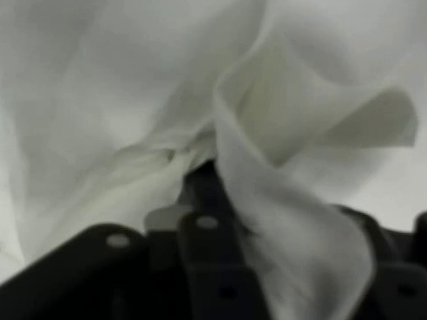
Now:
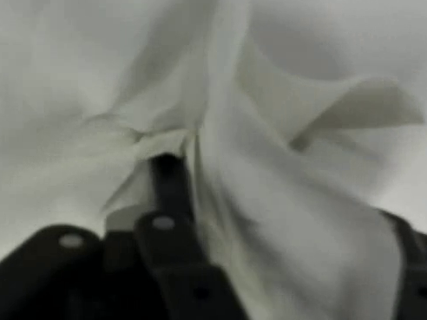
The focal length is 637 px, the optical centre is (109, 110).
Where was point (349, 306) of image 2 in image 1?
on the gripper
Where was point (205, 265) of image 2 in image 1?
on the gripper
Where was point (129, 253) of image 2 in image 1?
on the gripper
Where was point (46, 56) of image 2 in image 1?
out of view
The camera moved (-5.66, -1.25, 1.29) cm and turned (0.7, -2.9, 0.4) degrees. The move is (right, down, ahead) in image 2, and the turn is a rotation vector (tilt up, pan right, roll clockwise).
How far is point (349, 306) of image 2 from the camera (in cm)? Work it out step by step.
Same point in image 1: it moves with the camera, so can't triangulate
Estimated depth ~ 10.4 cm
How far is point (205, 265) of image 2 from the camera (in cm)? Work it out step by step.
Same point in image 1: it moves with the camera, so can't triangulate
Estimated depth ~ 10.7 cm
